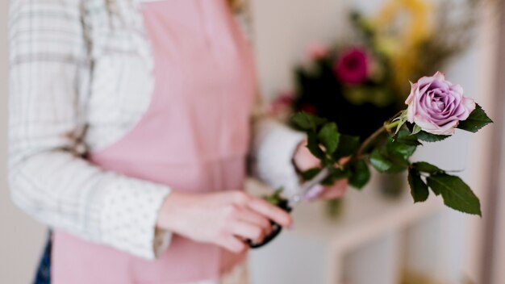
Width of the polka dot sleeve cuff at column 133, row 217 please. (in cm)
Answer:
9.8cm
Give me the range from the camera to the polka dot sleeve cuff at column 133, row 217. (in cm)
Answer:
109.8cm
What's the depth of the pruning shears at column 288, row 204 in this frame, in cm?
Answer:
118.9cm
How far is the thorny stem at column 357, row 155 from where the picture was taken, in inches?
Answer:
43.8in
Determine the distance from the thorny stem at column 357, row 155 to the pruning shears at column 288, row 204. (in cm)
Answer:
12.3cm
